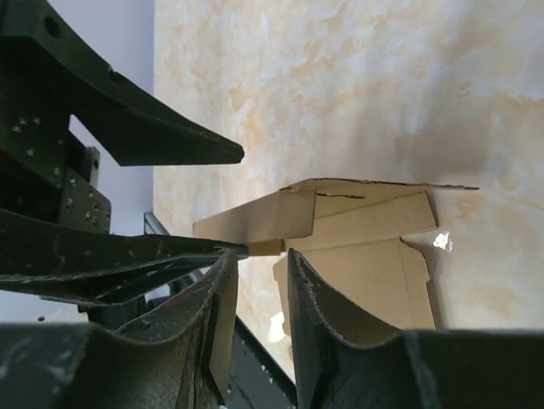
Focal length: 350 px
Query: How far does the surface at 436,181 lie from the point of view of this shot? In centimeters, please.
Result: Roughly 19.0 centimeters
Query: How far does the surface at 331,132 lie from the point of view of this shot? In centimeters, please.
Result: Roughly 25.5 centimeters
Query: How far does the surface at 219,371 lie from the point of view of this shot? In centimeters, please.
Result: Roughly 8.6 centimeters
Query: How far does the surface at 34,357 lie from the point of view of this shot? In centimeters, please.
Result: Roughly 3.1 centimeters
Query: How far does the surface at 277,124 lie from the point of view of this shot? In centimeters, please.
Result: Roughly 31.3 centimeters
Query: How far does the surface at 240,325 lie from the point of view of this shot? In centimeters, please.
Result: Roughly 41.2 centimeters
